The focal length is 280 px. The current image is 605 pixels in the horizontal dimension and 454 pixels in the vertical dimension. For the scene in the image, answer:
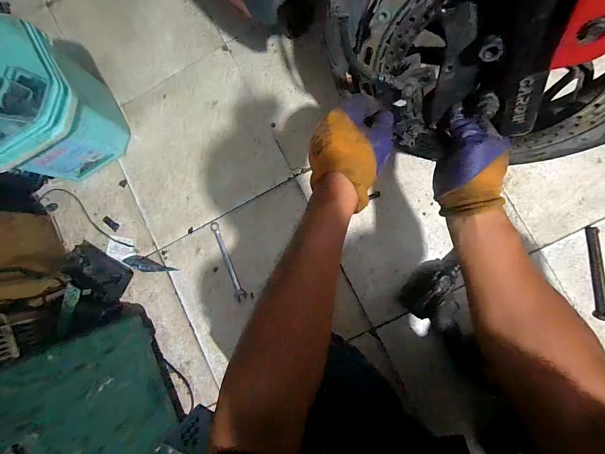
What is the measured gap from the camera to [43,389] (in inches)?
20.32

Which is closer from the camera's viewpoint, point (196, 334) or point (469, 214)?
point (469, 214)

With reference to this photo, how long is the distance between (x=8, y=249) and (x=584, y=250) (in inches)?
50.13

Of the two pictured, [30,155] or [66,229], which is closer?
[30,155]

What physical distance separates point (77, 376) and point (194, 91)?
27.84 inches

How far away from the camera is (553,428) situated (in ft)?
0.850

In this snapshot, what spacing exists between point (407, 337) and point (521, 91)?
1.711 feet

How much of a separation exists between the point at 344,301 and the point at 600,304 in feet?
1.746

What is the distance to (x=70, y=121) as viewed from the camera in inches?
22.91

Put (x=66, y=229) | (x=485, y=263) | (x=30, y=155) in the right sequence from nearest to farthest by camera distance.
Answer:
1. (x=485, y=263)
2. (x=30, y=155)
3. (x=66, y=229)

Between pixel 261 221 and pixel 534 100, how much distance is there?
54.5 centimetres

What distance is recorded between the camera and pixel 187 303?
2.271 ft

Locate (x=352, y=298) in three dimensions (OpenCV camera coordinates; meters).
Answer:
(0.117, 0.165, 0.643)

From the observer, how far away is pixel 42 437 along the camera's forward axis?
1.584ft

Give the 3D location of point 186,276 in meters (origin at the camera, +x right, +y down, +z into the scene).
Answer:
(-0.296, 0.126, 0.704)

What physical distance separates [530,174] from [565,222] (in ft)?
0.411

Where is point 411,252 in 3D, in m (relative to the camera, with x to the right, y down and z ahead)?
(0.246, 0.058, 0.627)

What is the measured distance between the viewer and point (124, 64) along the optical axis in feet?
2.559

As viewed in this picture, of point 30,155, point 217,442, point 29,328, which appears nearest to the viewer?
point 217,442

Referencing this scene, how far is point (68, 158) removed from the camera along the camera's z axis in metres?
0.655

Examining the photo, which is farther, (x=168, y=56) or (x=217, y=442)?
(x=168, y=56)

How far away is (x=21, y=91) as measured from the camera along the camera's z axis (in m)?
0.635

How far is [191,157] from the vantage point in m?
0.711
